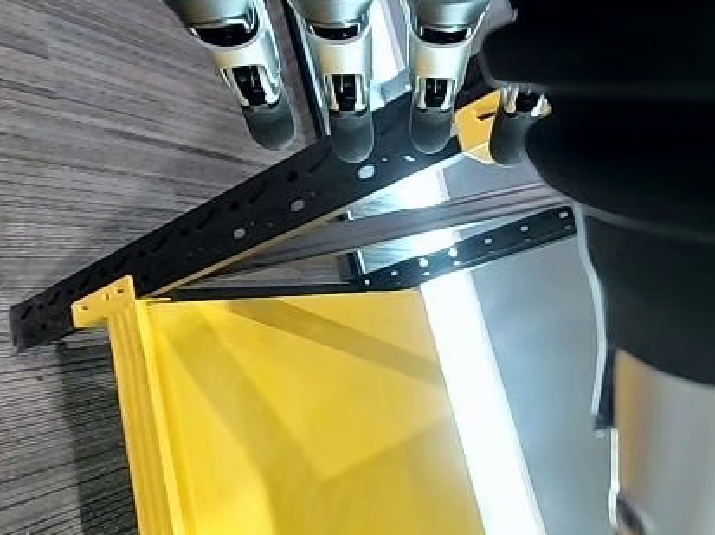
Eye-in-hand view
does the camera sit more than 20 inches from pixel (225, 196)
Yes or no?
No
How big is the depth gap between pixel (180, 189) and pixel (92, 508)?
8.6 inches
which one closer to camera, pixel (300, 217) or pixel (546, 134)?
Pixel (546, 134)
Given 30 inches, is pixel (246, 205) nearer the camera than that? Yes or no?
Yes
How far is pixel (175, 96) from me, looking through this camera?
31.5 inches
I need the actual distance from pixel (300, 217) to pixel (246, 205), not the on-screen one.
1.8 inches
Based on this photo, what's the distance between pixel (546, 134) and pixel (92, 508)?
23.9 inches
